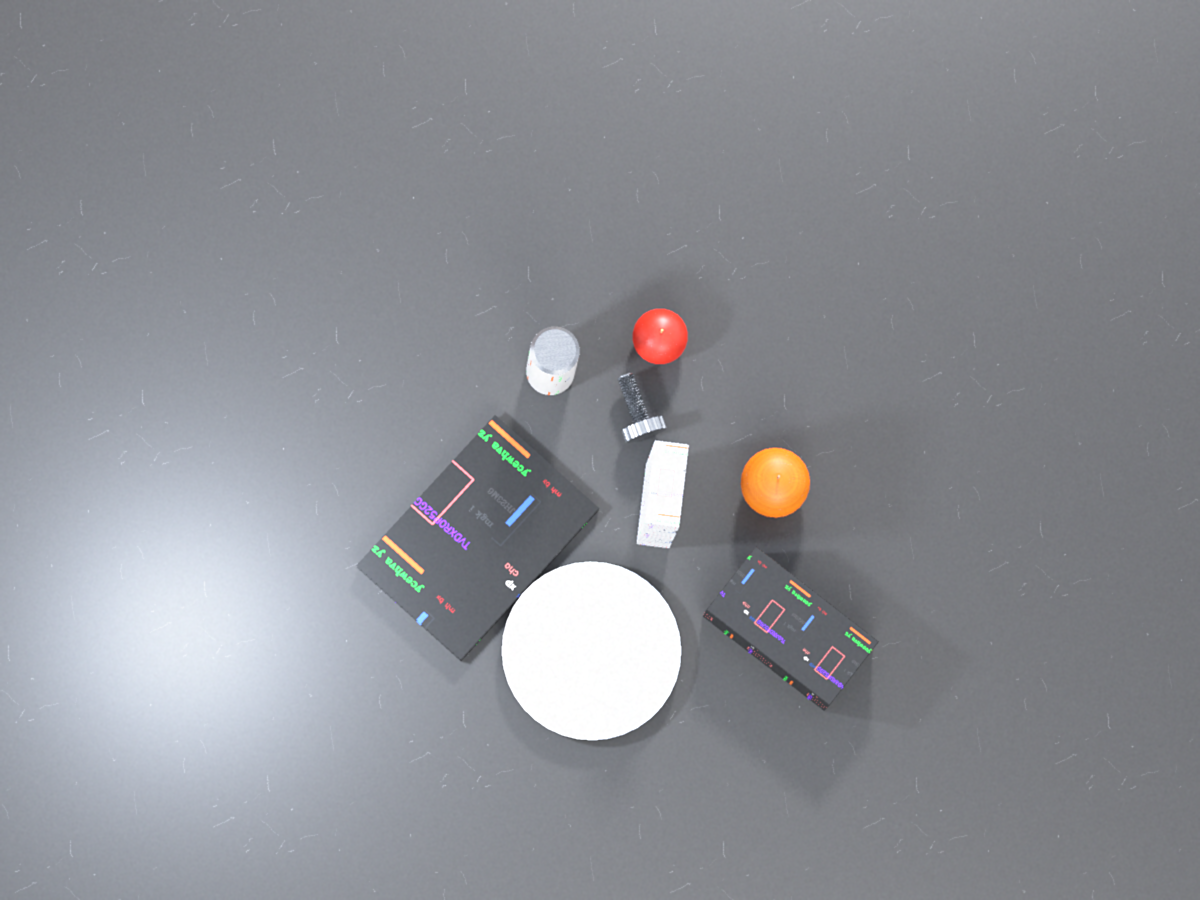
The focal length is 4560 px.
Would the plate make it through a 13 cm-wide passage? Nope
